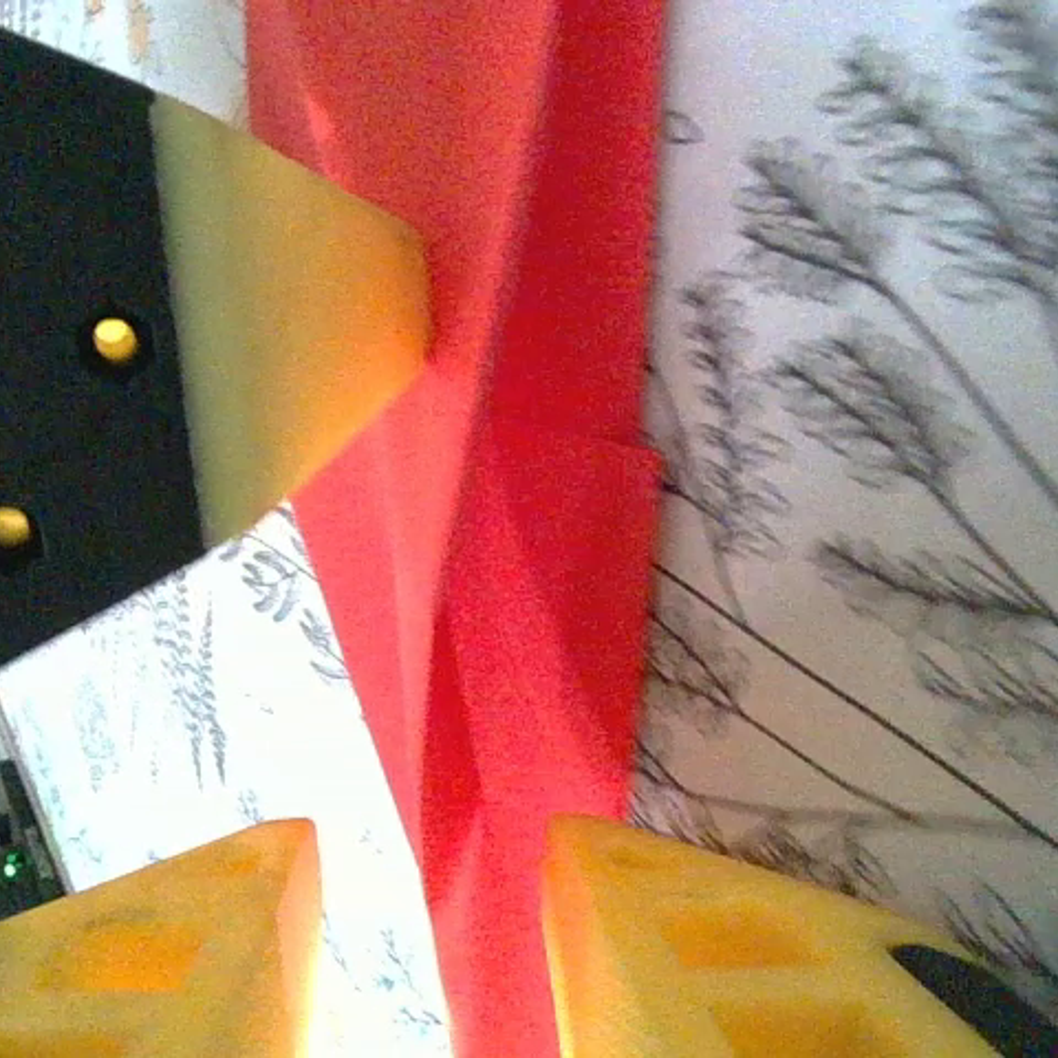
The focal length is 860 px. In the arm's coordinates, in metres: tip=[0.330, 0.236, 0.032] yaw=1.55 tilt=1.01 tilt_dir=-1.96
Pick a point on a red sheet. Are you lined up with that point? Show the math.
Red sheet: at (481, 534)
Where the gripper would land, going straight down: (552, 813)
Offset right in the image ≈ -0.009 m
Offset up in the image ≈ 0.034 m
Image right, in the arm's axes = (cos(yaw), sin(yaw)) = (cos(1.55), sin(1.55)) = (0.021, 1.000)
Image up, in the arm's axes = (-sin(yaw), cos(yaw)) = (-1.000, 0.021)
Move = offset right * image right + offset up * image up = -0.009 * (0.021, 1.000) + 0.034 * (-1.000, 0.021) = (-0.034, -0.008) m
Goal = tip + move = (0.330, 0.236) + (-0.034, -0.008) = (0.296, 0.228) m
Length of the move = sqrt((-0.034)^2 + (-0.008)^2) = 0.035 m
Lined up (within 0.02 m)? 0.035 >= 0.02, so no
